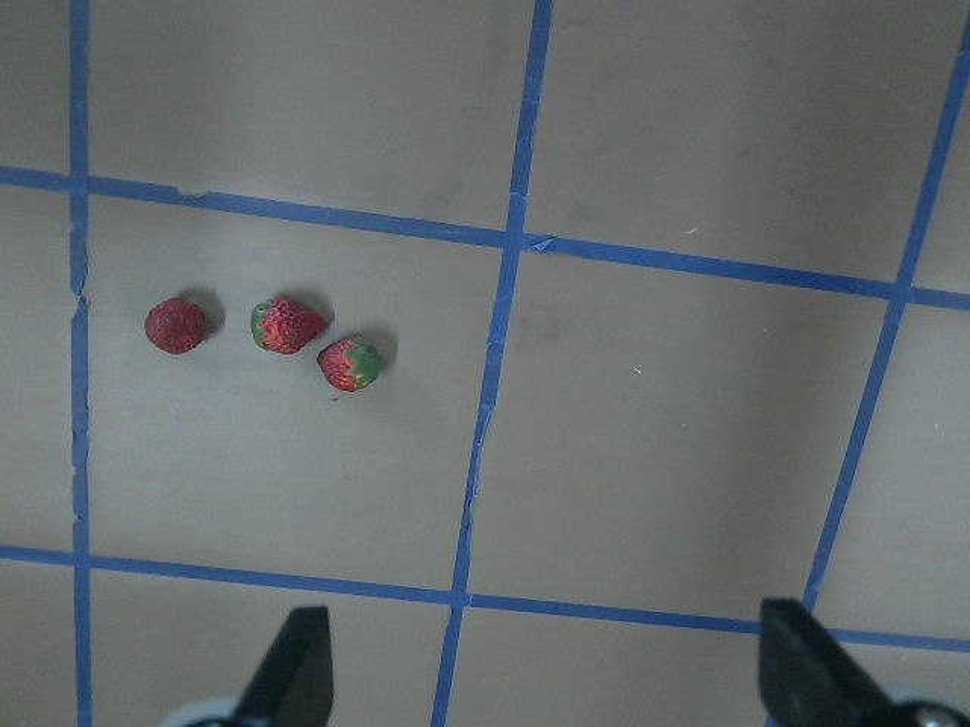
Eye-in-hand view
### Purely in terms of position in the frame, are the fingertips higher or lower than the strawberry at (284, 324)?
Lower

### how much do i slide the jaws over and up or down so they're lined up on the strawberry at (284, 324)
12.6 centimetres to the left / 5.6 centimetres up

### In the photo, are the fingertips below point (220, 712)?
No

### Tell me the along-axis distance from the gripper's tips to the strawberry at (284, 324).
Roughly 23.1 centimetres

